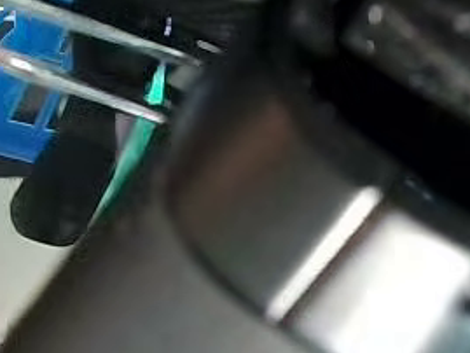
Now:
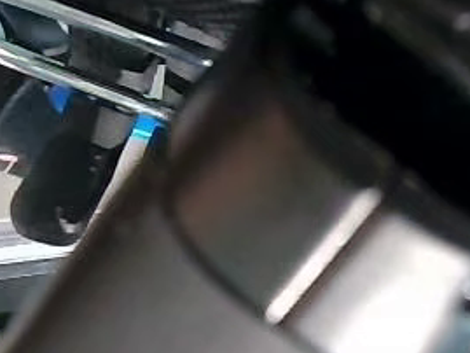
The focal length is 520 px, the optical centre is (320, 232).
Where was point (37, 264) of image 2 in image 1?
out of view
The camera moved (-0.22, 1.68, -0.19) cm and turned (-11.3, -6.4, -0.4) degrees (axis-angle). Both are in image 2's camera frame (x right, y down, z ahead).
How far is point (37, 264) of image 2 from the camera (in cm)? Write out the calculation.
In image 1: out of view, so can't triangulate
Depth by eye ≈ 46.8 cm
